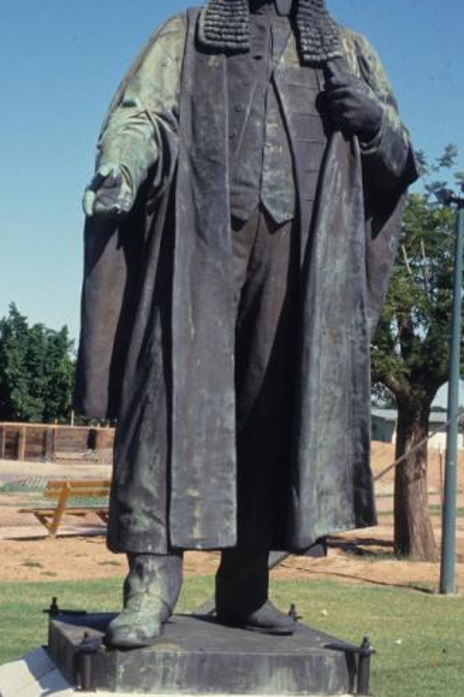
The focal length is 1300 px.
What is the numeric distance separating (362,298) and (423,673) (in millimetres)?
5408

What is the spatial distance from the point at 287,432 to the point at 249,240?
2.14 ft

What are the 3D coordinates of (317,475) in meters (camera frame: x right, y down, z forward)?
(0.28, 0.41, 4.25)

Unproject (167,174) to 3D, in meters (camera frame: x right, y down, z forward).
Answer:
(-0.21, -0.57, 4.26)

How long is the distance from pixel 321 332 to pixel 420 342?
13.2 m

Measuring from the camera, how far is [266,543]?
4508 mm

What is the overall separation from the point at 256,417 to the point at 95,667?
988 millimetres

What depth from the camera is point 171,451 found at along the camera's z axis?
4.09 m

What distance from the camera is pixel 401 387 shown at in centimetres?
1740

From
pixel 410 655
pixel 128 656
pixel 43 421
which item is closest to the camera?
pixel 128 656

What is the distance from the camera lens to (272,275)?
4329mm

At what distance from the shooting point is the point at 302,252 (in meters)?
4.31

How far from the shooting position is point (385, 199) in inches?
182

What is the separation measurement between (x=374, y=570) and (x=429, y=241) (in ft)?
14.4

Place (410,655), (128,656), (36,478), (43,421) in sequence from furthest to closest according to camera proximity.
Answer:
(43,421)
(36,478)
(410,655)
(128,656)

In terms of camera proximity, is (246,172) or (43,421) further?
(43,421)

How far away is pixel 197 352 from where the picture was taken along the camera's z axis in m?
4.16

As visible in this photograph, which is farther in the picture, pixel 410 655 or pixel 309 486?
pixel 410 655

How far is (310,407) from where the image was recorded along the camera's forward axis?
4195 millimetres

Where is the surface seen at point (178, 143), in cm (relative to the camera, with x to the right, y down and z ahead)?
(-17, -67, 426)

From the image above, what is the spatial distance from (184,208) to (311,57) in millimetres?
730

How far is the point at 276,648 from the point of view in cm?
418

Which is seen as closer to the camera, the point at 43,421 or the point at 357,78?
the point at 357,78
